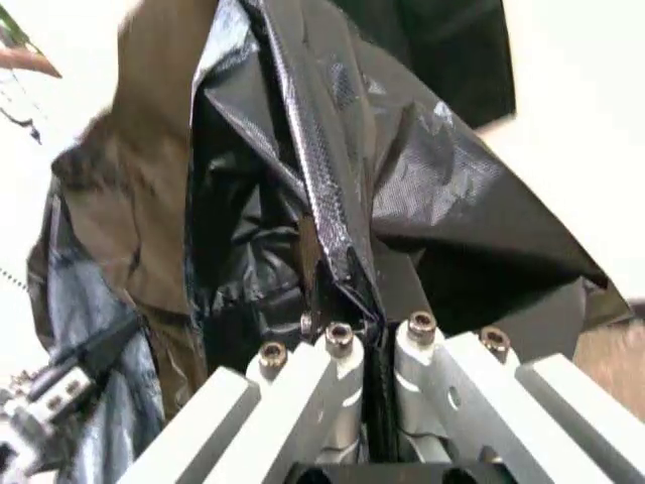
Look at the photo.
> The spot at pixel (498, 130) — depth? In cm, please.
Roughly 43.3 centimeters
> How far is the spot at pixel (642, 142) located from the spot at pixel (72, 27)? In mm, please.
Roughly 819 millimeters
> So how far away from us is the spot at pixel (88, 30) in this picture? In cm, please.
Roughly 52.0 centimeters
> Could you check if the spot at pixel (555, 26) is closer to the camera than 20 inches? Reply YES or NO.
YES
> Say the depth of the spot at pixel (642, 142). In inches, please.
Roughly 15.3 inches
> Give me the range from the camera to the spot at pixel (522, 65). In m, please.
Roughly 0.378 meters
